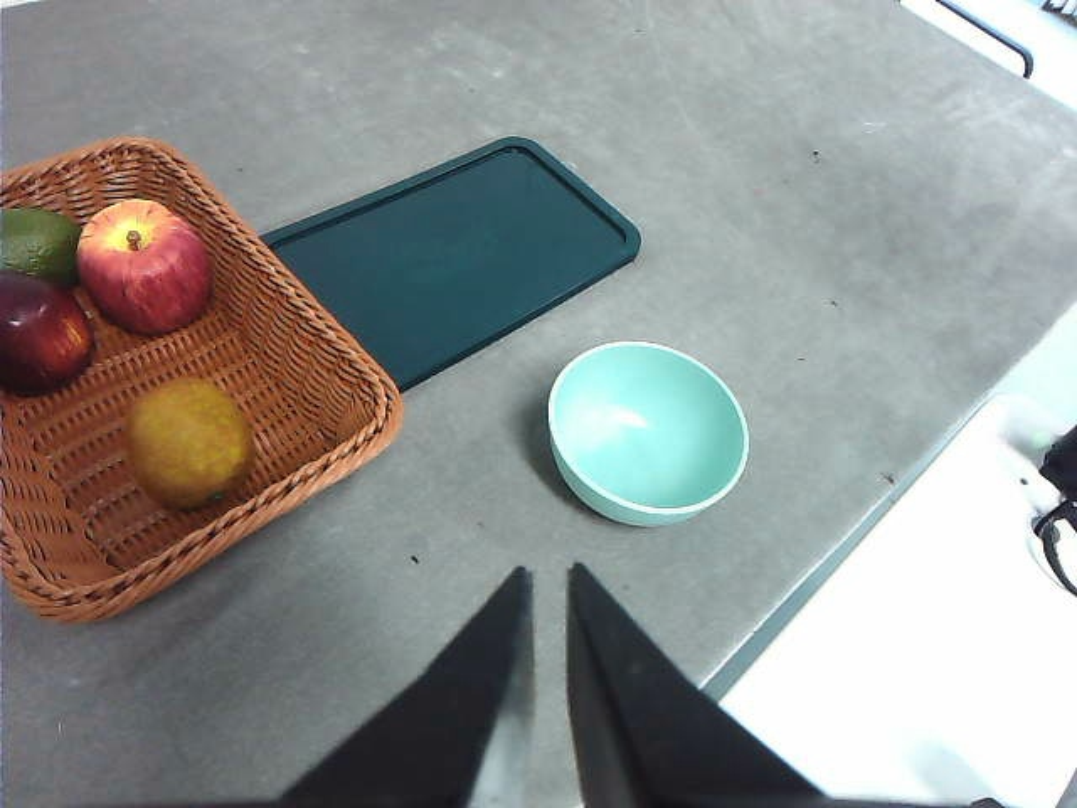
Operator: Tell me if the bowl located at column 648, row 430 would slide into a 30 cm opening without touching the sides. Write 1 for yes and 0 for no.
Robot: 1
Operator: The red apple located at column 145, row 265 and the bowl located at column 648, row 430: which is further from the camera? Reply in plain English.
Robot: In this photo, of the red apple located at column 145, row 265 and the bowl located at column 648, row 430, the more distant one is the bowl.
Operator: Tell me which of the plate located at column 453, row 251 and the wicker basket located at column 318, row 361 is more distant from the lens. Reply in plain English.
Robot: Of the plate located at column 453, row 251 and the wicker basket located at column 318, row 361, the one farther from the camera is the plate.
